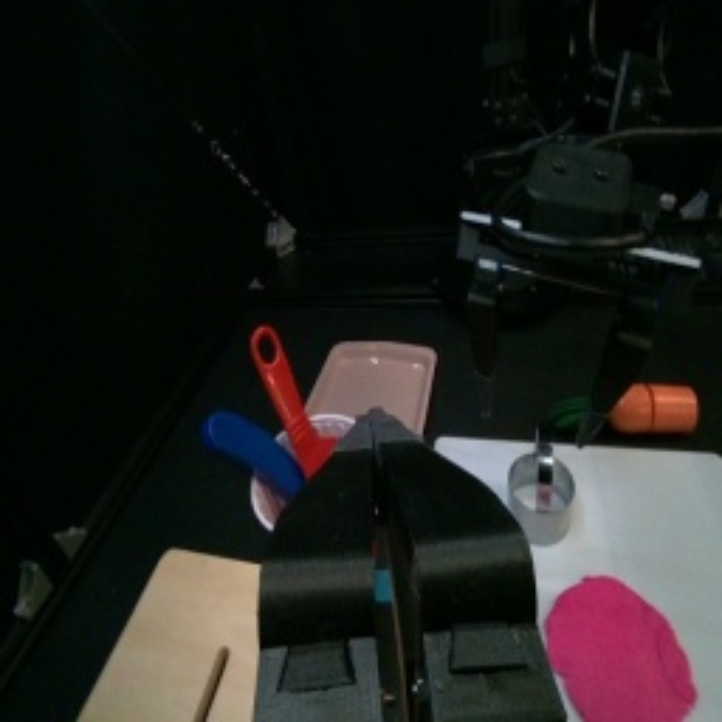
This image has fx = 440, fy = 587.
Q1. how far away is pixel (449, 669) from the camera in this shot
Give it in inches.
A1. It's about 2.7 inches away.

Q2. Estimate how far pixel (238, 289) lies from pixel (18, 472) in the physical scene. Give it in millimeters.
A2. Somewhere around 395 millimeters.

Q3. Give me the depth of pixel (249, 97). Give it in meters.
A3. That's 0.744 meters.

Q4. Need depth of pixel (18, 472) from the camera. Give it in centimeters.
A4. I'd estimate 41.7 centimeters.

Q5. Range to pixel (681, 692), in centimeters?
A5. Depth: 28.7 centimeters.

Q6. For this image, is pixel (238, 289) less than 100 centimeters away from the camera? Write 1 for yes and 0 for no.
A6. 1

